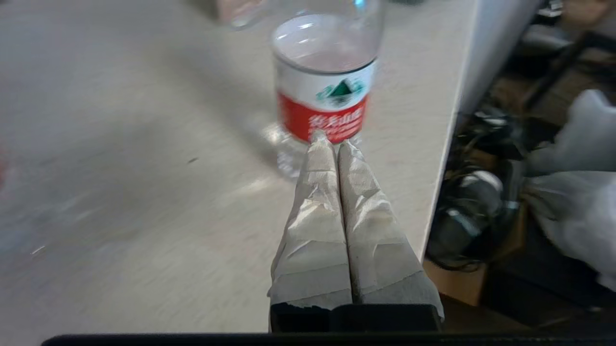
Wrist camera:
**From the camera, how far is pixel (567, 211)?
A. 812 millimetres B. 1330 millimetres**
A. 812 millimetres

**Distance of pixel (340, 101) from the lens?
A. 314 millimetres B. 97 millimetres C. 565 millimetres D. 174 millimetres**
D. 174 millimetres

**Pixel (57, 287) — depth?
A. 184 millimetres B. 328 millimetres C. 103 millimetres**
A. 184 millimetres

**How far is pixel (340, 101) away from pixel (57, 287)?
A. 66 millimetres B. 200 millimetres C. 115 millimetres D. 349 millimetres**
B. 200 millimetres

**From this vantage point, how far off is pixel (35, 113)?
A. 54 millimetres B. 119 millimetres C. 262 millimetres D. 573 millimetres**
C. 262 millimetres

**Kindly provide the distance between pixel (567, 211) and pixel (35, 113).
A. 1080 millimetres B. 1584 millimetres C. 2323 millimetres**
A. 1080 millimetres

